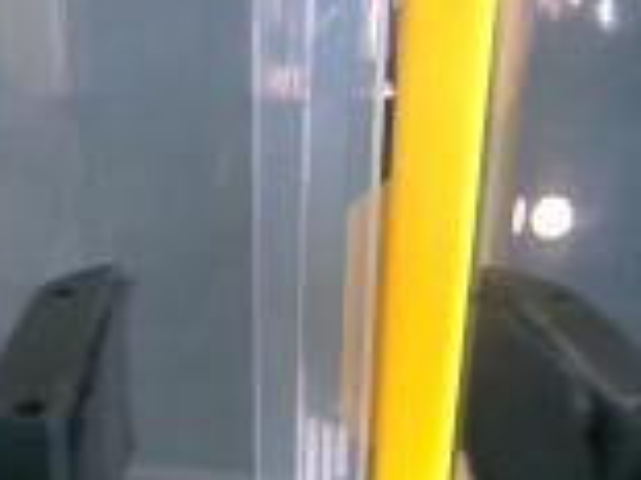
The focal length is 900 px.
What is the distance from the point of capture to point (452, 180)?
12.4 centimetres

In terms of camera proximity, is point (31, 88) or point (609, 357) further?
point (31, 88)

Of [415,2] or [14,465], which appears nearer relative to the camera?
[14,465]

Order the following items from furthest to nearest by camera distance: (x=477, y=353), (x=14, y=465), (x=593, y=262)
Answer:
(x=593, y=262) → (x=477, y=353) → (x=14, y=465)

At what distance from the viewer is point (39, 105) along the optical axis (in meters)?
0.13

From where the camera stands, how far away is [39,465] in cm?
7.4

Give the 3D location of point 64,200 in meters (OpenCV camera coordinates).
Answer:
(-0.040, -0.006, 0.136)

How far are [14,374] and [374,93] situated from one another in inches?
2.43

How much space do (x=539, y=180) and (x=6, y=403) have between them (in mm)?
84

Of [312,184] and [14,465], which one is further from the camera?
[312,184]

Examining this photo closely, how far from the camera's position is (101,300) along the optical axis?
3.96 inches

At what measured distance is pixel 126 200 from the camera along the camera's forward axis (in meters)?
0.14

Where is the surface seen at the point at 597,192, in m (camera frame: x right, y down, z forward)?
(0.039, -0.006, 0.132)

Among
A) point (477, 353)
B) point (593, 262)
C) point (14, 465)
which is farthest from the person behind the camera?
point (593, 262)

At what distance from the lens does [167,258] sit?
0.14 meters

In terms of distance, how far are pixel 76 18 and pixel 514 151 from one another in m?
0.06

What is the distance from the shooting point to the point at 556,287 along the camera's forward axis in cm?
10.5

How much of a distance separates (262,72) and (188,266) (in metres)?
0.03

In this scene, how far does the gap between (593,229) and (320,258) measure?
40 millimetres

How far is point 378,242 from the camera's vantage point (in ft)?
0.42

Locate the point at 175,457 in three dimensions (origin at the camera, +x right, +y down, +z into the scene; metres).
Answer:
(-0.024, 0.037, 0.147)

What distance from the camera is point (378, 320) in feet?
0.44
